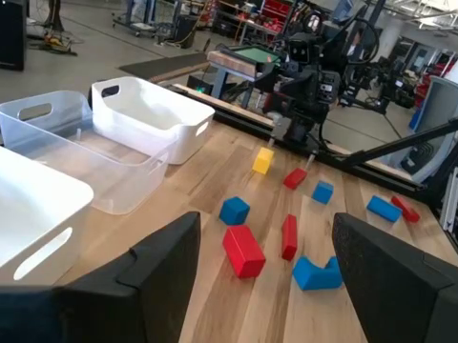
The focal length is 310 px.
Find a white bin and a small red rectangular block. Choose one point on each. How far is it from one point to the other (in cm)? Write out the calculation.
White bin: at (143, 112), depth ≈ 64.0 cm
Small red rectangular block: at (410, 215), depth ≈ 64.2 cm
Gap across the image ≈ 59.6 cm
Depth gap = 64.2 - 64.0 = 0.2 cm
Total distance = sqrt(gap across the image^2 + depth gap^2) = sqrt(59.6^2 + 0.2^2) = 59.6 cm
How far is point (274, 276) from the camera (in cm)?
38.5
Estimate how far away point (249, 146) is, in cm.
71.9
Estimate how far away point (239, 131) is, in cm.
78.6
